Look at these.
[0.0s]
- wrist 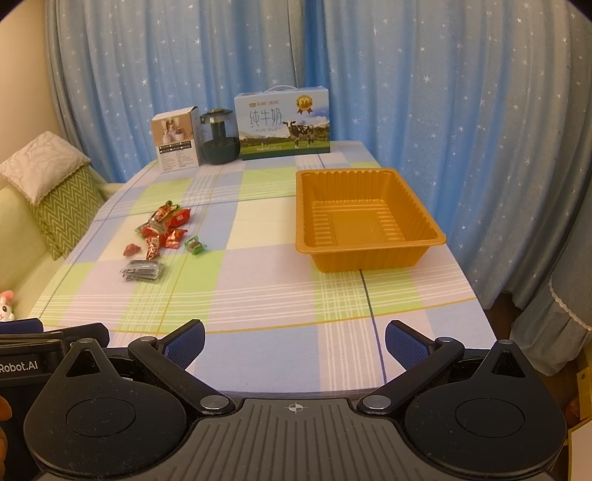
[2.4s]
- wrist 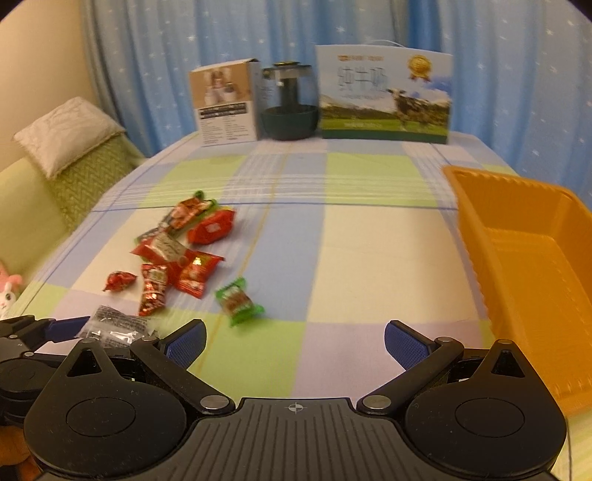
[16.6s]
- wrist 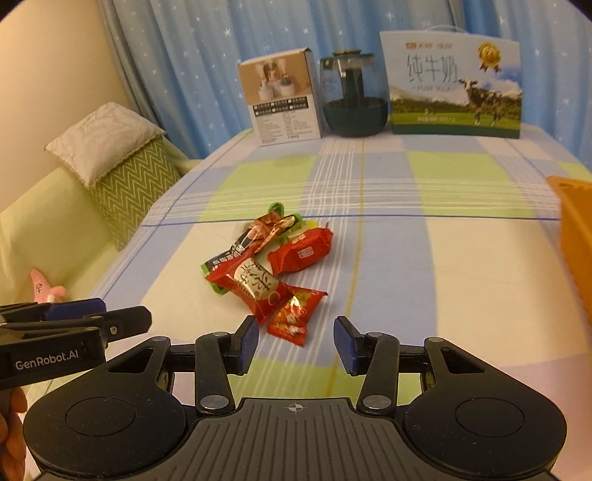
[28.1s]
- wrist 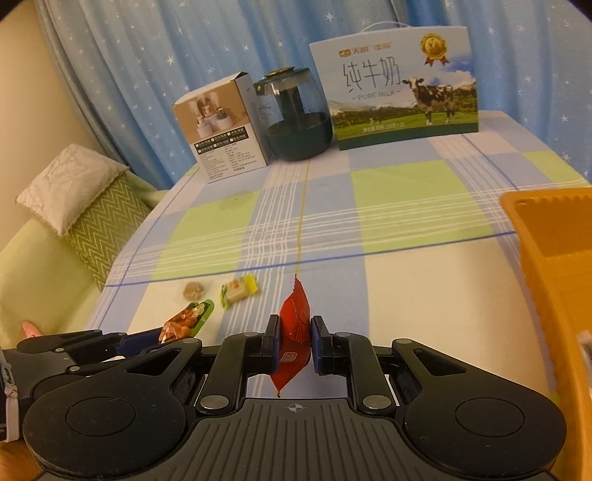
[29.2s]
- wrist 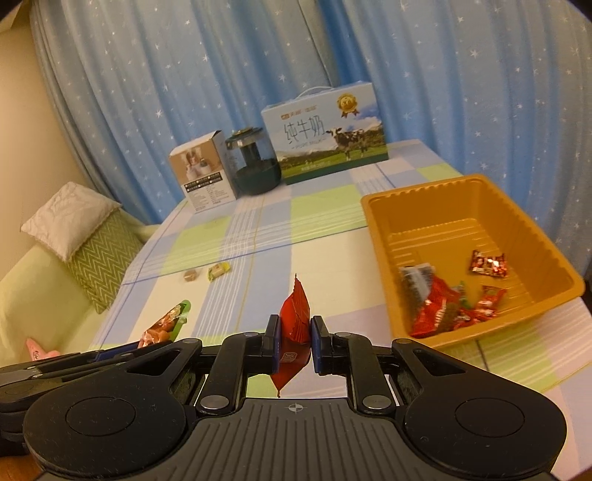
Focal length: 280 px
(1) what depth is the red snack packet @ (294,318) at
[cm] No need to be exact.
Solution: Approx. 14 cm.
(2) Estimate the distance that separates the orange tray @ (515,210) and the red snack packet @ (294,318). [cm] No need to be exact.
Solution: Approx. 33 cm.
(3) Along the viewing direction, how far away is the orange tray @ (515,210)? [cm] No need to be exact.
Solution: Approx. 28 cm.
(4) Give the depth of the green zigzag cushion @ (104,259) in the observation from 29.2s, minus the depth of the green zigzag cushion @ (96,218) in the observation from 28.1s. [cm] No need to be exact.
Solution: 17 cm.
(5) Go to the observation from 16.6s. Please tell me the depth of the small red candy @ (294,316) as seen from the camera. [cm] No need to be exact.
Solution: Approx. 20 cm.
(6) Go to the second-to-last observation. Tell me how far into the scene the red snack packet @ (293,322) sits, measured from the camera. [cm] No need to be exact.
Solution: Approx. 14 cm.
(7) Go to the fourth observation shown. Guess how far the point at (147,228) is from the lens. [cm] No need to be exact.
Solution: Approx. 49 cm.
